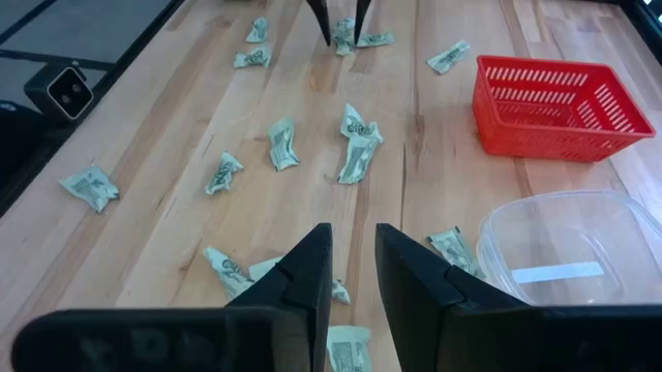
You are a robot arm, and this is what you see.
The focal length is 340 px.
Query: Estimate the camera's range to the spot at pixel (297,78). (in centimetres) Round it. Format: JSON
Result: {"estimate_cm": 43}
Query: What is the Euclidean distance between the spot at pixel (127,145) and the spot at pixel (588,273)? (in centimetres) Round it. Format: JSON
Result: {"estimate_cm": 46}
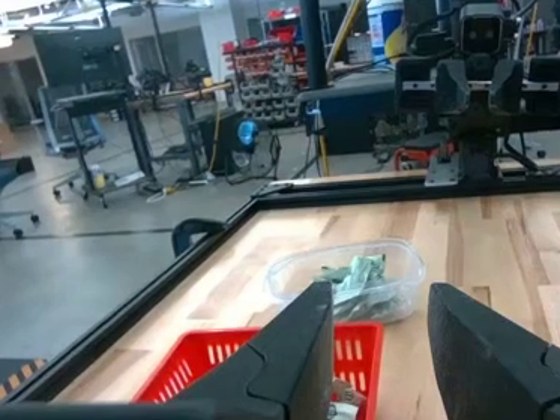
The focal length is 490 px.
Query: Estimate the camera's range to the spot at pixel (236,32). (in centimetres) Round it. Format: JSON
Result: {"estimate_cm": 404}
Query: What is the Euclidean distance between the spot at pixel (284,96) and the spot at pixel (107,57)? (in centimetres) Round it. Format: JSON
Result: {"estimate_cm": 130}
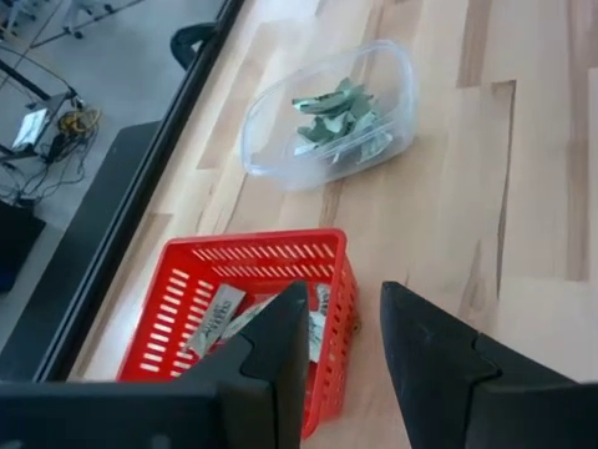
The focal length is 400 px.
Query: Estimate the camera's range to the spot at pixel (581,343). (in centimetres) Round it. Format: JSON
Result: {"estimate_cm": 20}
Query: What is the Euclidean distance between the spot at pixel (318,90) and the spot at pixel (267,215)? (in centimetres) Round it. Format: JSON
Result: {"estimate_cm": 14}
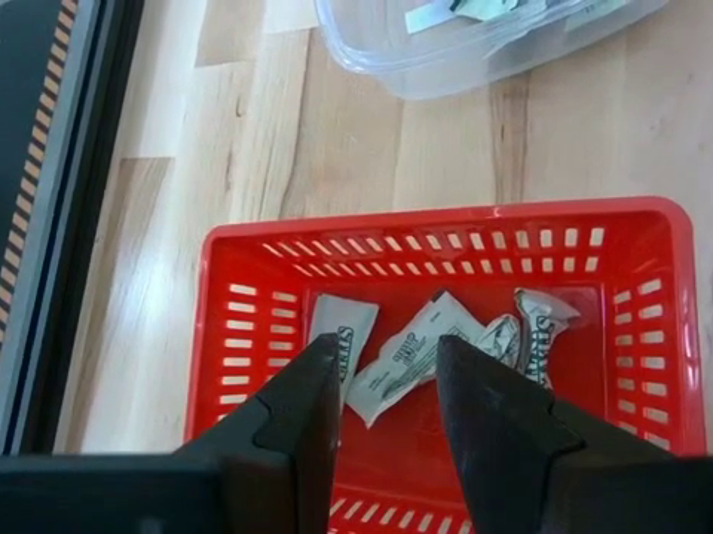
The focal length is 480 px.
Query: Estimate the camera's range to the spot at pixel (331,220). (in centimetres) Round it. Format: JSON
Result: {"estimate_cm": 16}
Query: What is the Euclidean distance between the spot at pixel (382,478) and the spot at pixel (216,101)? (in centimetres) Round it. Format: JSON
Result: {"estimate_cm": 21}
